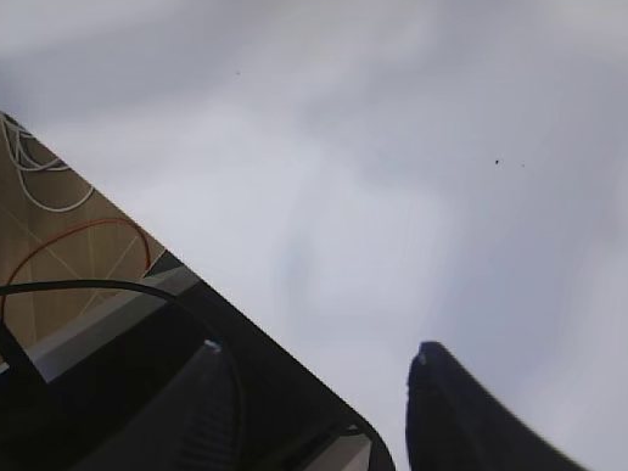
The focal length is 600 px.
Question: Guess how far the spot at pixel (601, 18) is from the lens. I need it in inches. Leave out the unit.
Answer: 12.4

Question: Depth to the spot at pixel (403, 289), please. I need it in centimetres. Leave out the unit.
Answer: 33.5

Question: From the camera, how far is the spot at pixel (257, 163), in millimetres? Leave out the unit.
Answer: 361

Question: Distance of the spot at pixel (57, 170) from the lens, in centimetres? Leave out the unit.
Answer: 131.9

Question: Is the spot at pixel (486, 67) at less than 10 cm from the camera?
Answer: No.

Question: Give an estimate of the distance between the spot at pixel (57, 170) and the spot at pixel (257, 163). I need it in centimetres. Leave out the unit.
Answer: 109.7

